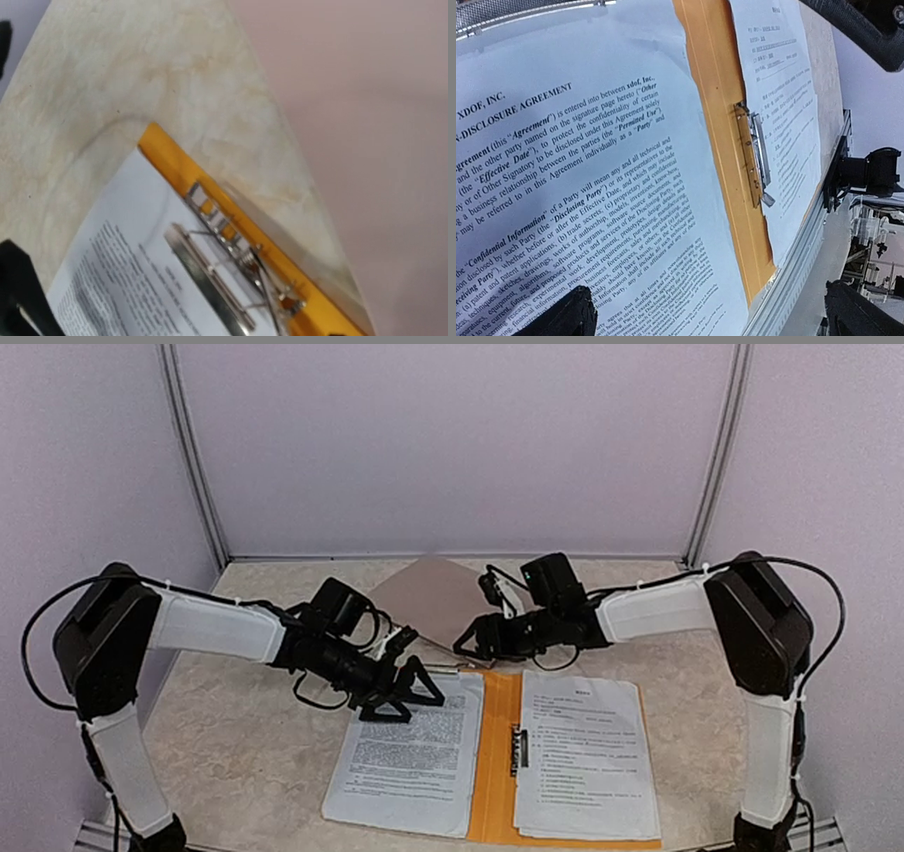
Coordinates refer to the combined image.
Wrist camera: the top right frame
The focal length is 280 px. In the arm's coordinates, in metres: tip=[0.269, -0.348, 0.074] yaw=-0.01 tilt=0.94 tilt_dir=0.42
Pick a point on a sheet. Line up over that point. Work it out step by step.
Sheet: at (596, 213)
Where the gripper would land: (621, 260)
Error right in the image ~ -0.011 m
Error up in the image ~ 0.027 m
Image right, in the arm's axes = (cos(yaw), sin(yaw)) = (cos(-0.01), sin(-0.01)) = (1.000, -0.010)
Image up, in the arm's axes = (-sin(yaw), cos(yaw)) = (0.010, 1.000)
Move = error right * image right + error up * image up = -0.011 * (1.000, -0.010) + 0.027 * (0.010, 1.000) = (-0.011, 0.027) m
Target = tip + move = (0.269, -0.348) + (-0.011, 0.027) = (0.258, -0.321) m
Length of the move = sqrt((-0.011)**2 + 0.027**2) = 0.029 m
Already lined up (within 0.02 m)? 0.029 >= 0.02, so no
